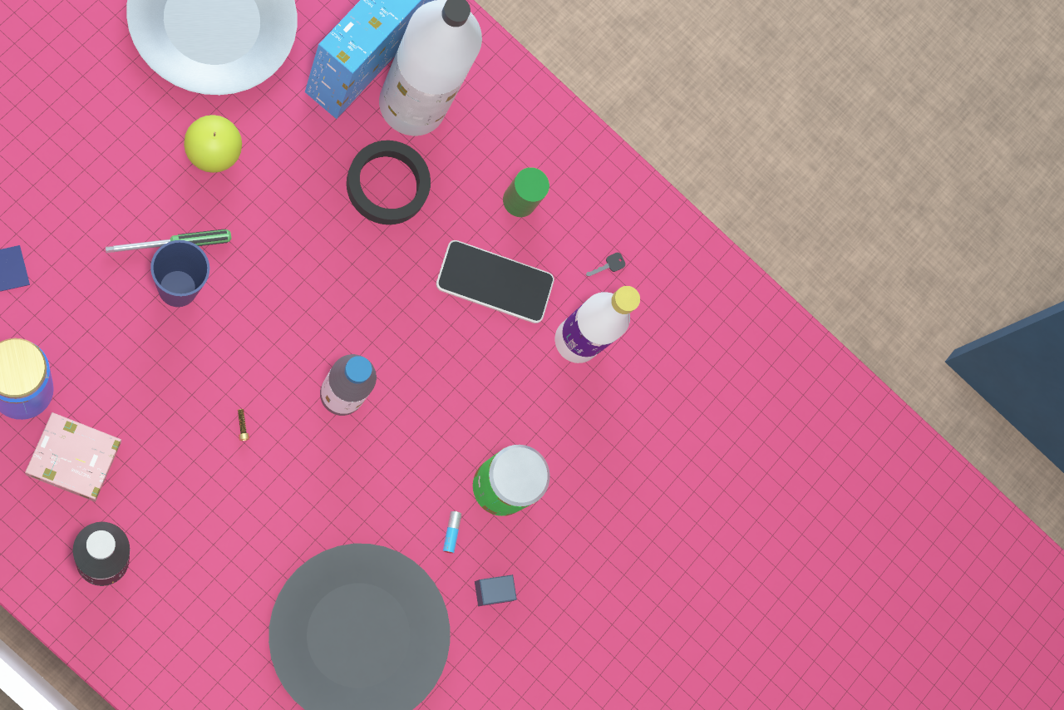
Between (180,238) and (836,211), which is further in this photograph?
(836,211)

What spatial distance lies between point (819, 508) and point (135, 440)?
870mm

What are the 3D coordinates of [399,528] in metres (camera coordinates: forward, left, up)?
(2.120, 0.162, -0.212)

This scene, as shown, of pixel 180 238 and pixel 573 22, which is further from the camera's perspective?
pixel 573 22

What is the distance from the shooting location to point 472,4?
228.1 cm

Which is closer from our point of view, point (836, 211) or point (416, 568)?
point (416, 568)

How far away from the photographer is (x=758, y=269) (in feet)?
7.537

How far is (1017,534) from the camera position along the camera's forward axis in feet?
7.563

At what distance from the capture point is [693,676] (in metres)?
2.166

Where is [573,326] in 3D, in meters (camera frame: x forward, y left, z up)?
(2.120, -0.051, 0.035)

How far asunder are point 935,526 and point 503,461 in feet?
2.026

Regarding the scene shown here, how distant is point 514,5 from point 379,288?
107.1cm

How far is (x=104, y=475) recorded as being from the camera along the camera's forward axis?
6.650ft

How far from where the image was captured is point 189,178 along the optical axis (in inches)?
84.58

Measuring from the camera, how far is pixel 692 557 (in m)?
2.197

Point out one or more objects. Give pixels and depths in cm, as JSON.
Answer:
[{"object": "bottle", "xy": [347, 384], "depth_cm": 200.3}]

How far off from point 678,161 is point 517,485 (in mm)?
1194

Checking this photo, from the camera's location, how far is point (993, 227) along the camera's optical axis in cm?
321.5
